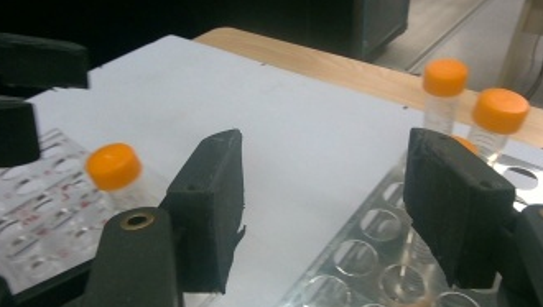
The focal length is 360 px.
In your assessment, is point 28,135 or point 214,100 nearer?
point 28,135

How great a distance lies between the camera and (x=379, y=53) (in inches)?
76.72

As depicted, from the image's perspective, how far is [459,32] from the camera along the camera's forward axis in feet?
6.854

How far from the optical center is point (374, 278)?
15.1 cm

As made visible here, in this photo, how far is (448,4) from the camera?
2.457 m

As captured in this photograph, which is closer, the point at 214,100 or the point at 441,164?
the point at 441,164

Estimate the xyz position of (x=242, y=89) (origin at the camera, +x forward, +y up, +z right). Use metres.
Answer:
(0.434, 0.076, -0.033)

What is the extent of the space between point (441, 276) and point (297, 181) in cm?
17.0

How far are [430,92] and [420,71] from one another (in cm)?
177.5

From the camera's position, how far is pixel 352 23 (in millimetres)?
1477

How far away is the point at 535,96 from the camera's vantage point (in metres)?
1.504

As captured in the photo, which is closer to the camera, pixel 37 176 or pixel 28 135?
pixel 28 135

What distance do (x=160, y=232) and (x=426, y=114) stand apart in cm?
16.7

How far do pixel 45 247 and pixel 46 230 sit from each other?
0.039ft

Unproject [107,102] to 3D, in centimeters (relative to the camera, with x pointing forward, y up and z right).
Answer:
(44.4, 6.1, -19.4)

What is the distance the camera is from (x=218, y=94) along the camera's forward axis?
43.3 cm

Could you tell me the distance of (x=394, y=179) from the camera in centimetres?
19.6
